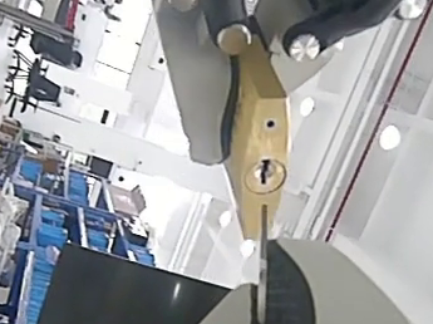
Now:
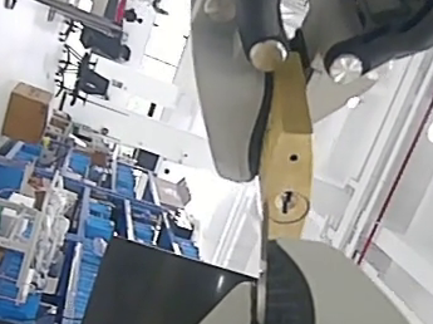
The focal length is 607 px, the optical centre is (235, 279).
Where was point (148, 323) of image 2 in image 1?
out of view
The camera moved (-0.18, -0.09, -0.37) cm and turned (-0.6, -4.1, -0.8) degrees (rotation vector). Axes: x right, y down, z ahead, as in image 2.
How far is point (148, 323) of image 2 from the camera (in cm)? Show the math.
Match in image 1: out of view, so can't triangulate
Depth ≈ 221.8 cm
